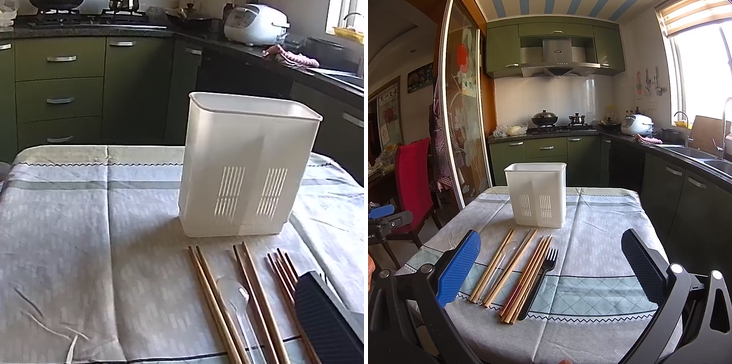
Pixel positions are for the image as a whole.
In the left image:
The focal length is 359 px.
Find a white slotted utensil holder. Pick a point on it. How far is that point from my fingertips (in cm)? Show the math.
Where the fingertips would meet: pixel (143, 269), depth ≈ 13.1 cm
White slotted utensil holder: pixel (244, 168), depth ≈ 37.3 cm
Ahead = object depth − fingertip depth = 37.3 − 13.1 = 24.2 cm
Right of the fingertips ≈ 10.7 cm
Down from the fingertips ≈ -4.3 cm
Distance = √(ahead² + right² + down²) = √(24.2² + 10.7² + (-4.3)²) = 26.8 cm
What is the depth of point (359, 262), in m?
0.387
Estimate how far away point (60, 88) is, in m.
1.782
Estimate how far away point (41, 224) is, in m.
0.415
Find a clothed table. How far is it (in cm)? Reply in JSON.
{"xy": [90, 261], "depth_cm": 36.4}
